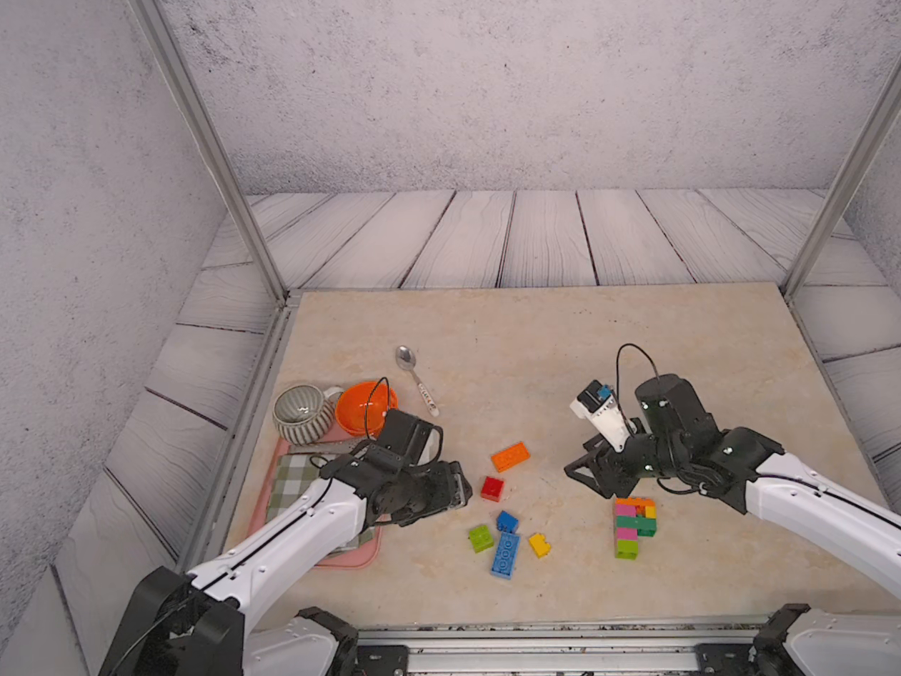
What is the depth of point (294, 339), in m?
1.161
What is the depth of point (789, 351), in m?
1.128
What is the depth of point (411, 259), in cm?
121.1
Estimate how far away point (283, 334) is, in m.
1.190
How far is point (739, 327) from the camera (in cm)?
117.3
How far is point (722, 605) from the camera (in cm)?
81.6
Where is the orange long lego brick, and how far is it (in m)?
(517, 454), 0.968 m
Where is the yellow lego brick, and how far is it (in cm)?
(541, 548), 85.6 cm
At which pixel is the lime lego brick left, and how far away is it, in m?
(481, 538), 0.859 m
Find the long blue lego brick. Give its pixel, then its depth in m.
(507, 547), 0.847 m
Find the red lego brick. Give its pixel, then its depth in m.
(492, 488), 0.913 m
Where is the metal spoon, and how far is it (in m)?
(405, 355), 1.095 m
